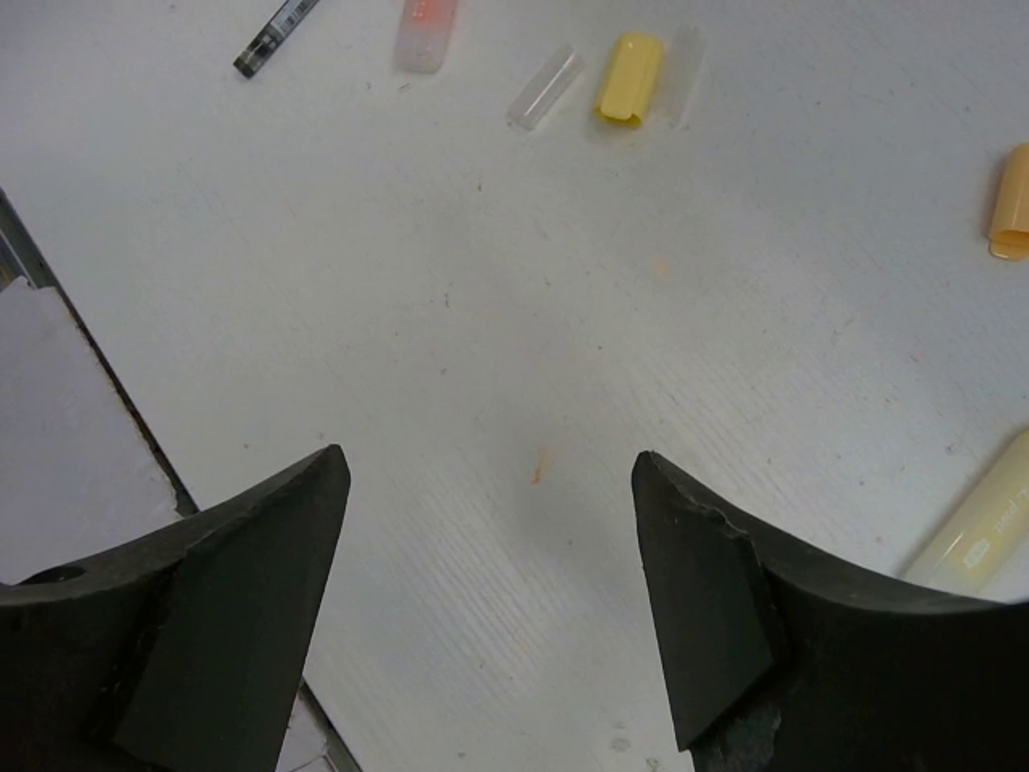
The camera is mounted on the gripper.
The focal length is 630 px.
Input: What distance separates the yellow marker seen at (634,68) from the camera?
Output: Close to 28 centimetres.
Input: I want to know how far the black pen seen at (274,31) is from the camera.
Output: Roughly 32 centimetres from the viewpoint.
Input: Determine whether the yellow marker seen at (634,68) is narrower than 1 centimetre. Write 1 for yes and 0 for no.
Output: 0
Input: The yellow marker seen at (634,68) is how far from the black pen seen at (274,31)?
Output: Close to 18 centimetres.
